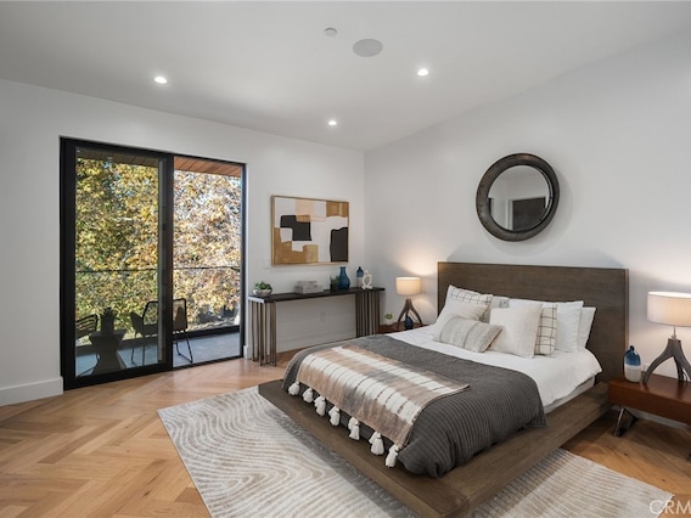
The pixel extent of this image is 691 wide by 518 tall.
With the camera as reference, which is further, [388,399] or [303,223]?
[303,223]

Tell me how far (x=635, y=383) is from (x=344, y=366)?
2090mm

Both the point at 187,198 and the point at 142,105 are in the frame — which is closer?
the point at 142,105

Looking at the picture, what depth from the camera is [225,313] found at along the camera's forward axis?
5.84 meters

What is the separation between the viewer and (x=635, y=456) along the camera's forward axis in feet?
7.61

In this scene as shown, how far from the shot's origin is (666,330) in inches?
106

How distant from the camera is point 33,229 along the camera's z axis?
3.47 metres

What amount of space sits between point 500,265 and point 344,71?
2381 mm

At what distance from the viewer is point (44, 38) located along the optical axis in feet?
8.93

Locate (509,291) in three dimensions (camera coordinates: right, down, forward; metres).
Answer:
(1.63, 0.32, 3.58)

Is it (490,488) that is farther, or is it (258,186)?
(258,186)

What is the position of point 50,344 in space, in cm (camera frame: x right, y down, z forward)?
(-277, 81, 357)

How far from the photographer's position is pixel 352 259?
18.3ft

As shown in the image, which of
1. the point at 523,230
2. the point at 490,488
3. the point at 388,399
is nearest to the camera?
the point at 490,488

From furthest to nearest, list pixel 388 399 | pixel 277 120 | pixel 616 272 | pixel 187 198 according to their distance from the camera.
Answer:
pixel 187 198, pixel 277 120, pixel 616 272, pixel 388 399

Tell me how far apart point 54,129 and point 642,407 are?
17.6 feet

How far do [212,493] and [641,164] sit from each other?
12.3 ft

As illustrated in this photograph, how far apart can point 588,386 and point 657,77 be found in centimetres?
244

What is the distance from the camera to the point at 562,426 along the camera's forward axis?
227 cm

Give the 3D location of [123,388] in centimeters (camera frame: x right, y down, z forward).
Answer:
(-219, 128, 372)

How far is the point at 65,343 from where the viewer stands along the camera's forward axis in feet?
12.1

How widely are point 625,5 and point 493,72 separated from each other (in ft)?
3.25

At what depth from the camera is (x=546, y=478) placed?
83.4 inches
